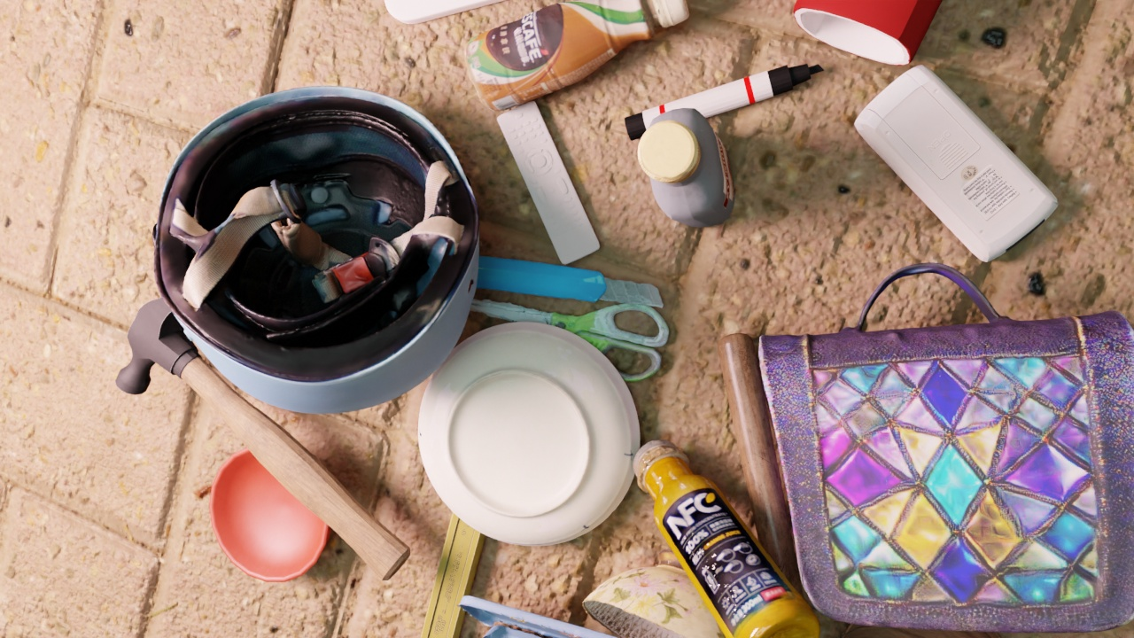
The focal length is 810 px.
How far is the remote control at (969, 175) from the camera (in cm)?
55.5
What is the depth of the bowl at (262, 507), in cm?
72.6
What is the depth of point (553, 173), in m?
0.638
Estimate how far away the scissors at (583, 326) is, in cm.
65.0
